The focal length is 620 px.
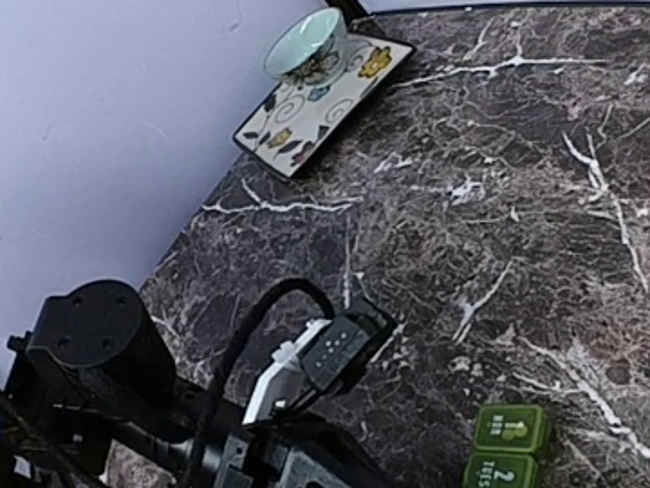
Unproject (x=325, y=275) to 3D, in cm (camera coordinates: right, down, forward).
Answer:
(0.1, 2.8, 55.2)

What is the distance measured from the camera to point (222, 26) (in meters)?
0.82

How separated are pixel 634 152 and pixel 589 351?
16.1 centimetres

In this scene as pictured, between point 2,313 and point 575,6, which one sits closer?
point 575,6

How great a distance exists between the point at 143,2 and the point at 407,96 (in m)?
0.38

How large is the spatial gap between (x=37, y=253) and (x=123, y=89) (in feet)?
0.78

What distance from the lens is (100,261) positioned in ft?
2.60

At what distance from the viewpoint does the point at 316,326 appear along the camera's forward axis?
325 mm

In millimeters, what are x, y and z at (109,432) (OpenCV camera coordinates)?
(-138, 117, 364)

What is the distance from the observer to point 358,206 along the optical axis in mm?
583

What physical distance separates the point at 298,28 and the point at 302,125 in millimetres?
148

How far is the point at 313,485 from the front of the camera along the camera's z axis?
0.30 m

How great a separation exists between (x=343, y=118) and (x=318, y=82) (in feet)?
0.33

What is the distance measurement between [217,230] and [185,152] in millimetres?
156

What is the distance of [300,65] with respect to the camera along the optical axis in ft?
2.30

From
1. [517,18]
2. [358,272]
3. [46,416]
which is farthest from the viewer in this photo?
[517,18]

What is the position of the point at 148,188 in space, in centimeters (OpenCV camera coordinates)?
(-23.7, -7.4, 81.1)

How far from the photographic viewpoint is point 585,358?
0.34 meters

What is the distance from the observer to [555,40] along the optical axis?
54.6 cm

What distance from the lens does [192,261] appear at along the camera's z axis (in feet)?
2.40

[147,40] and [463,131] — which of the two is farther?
[147,40]

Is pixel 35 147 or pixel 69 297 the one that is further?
pixel 35 147

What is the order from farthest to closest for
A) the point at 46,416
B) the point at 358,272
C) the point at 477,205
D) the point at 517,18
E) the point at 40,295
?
the point at 40,295 → the point at 517,18 → the point at 358,272 → the point at 477,205 → the point at 46,416
